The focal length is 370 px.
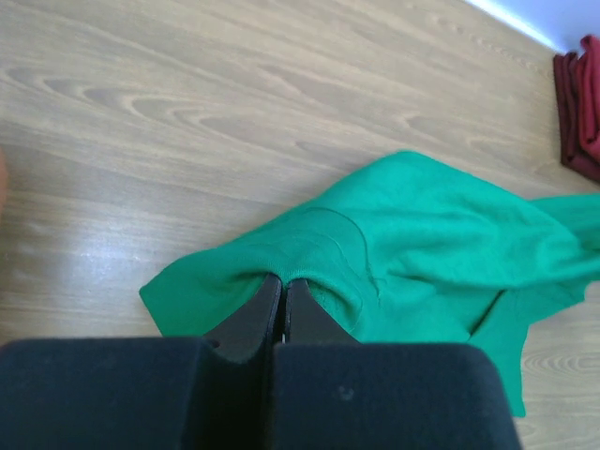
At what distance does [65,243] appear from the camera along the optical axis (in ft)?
0.886

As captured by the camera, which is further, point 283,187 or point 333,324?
point 283,187

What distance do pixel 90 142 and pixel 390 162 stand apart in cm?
26.4

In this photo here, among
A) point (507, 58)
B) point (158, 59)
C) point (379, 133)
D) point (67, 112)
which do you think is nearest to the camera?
point (67, 112)

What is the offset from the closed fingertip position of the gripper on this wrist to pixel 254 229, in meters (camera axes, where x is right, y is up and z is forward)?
(-0.037, 0.019, 0.184)

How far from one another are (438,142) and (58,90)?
0.401m

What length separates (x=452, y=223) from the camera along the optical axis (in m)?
0.377

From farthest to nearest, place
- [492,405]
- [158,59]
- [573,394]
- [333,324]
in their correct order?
[573,394] → [158,59] → [333,324] → [492,405]

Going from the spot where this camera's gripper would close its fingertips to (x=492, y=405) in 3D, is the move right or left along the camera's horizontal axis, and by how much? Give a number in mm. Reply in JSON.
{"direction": "right", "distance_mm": 22}

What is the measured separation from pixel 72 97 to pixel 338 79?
262mm

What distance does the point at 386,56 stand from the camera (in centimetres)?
44.8

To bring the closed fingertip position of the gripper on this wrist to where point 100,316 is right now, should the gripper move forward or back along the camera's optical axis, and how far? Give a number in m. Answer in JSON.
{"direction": "forward", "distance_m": 0.122}

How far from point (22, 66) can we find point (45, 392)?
1.130ft

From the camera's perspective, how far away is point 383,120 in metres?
0.426

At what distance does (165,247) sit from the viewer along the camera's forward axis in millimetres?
300

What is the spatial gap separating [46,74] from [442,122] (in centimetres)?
42.2

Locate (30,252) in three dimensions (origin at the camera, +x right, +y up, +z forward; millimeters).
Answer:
(-195, -17, 260)

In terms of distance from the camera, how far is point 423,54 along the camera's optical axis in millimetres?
477

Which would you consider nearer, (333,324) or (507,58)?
(333,324)

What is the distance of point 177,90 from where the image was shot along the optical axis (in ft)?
1.075

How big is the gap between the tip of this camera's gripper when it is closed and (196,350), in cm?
11.2

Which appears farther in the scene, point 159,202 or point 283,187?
point 283,187

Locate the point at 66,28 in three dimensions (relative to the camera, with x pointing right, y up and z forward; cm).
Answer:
(-19.4, 16.5, 29.7)

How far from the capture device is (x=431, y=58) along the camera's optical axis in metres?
0.483

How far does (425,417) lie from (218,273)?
0.540ft

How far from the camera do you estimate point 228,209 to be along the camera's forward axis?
0.328m

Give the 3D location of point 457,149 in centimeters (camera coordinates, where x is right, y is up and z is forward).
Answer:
(20.1, 10.3, 47.2)
